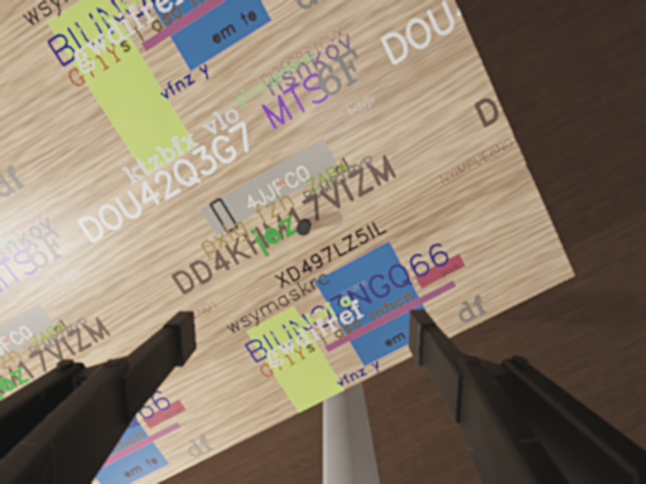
camera to the cap at pixel <304, 227> distance pls
Answer in inches. Digits only.
Answer:
14.6
What's the range from the camera to the spot at <128, 460>, in inches? Digits only.
Answer:
18.2
Please report the distance between the lens and the spot at <206, 388>. Answer in inches. Digits only.
Answer:
17.4
Does the spot at <533, 338> fall at a range of less than 100 inches from the camera?
Answer:
Yes.
What's the z-distance of the spot at <231, 361> from the camera, in inches? Digits only.
Answer:
17.1
Range to the spot at <163, 201>, in inches? Digits only.
Answer:
15.6
Report the point-to-point distance between the spot at <163, 201> and the spot at <206, 388>. Answer in inches. Digits only.
Answer:
9.6
